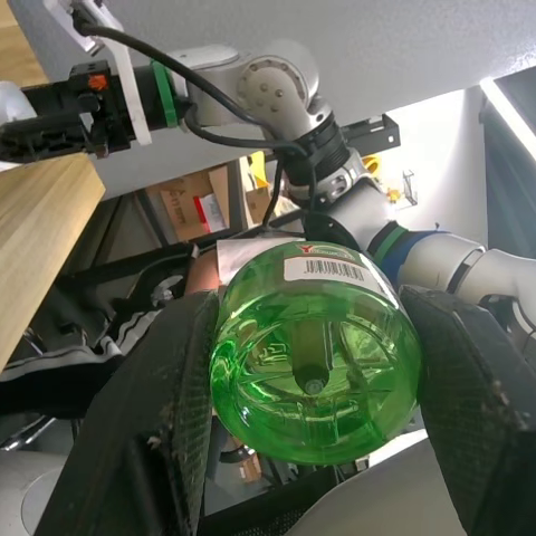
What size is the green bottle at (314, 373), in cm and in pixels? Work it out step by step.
Actual size: about 4.7 cm
Edges: (302, 462), (332, 245)
Size in the image = sqrt((332 - 302)^2 + (462 - 245)^2) = 219 px
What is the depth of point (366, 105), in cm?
78.4
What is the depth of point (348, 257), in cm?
9.5
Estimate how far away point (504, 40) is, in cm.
75.2
